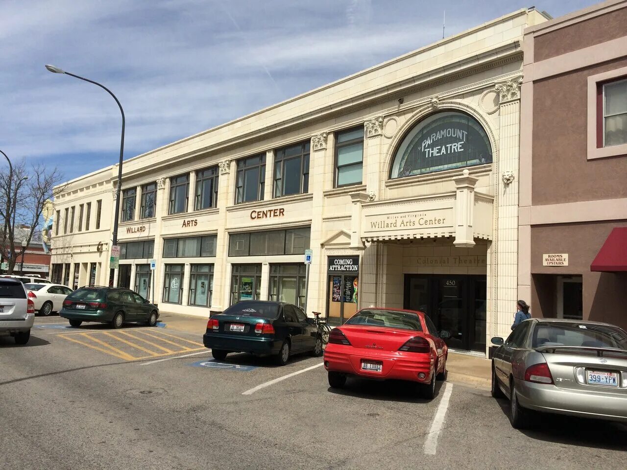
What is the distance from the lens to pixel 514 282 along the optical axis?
14203mm

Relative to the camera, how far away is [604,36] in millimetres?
13375

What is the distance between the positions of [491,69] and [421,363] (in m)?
10.6

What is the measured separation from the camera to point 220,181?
26578 millimetres

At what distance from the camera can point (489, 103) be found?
51.1 feet

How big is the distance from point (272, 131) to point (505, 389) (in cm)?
1745

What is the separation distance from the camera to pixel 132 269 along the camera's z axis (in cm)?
3306

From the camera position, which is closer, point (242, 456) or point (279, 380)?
point (242, 456)

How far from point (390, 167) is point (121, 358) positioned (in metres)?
10.6

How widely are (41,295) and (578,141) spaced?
21.7 metres

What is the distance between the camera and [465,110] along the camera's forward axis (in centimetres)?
1623

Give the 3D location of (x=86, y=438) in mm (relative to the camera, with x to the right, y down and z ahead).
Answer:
(-2454, 2210, 5773)

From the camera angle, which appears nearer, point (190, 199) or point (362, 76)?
point (362, 76)

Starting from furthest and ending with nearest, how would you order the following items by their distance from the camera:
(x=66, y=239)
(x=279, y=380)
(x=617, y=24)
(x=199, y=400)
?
1. (x=66, y=239)
2. (x=617, y=24)
3. (x=279, y=380)
4. (x=199, y=400)

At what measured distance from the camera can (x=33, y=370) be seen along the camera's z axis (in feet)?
32.3

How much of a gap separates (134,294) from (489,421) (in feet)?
52.7

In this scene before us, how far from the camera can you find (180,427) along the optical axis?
21.0 ft

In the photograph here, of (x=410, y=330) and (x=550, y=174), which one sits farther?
(x=550, y=174)

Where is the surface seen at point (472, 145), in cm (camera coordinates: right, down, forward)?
(477, -268, 1599)

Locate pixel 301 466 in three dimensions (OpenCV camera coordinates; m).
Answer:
(-0.12, 2.25, 5.18)

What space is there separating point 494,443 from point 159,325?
57.1ft

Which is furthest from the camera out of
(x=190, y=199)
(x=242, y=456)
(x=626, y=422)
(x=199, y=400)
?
(x=190, y=199)

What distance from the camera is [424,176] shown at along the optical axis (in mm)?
16938
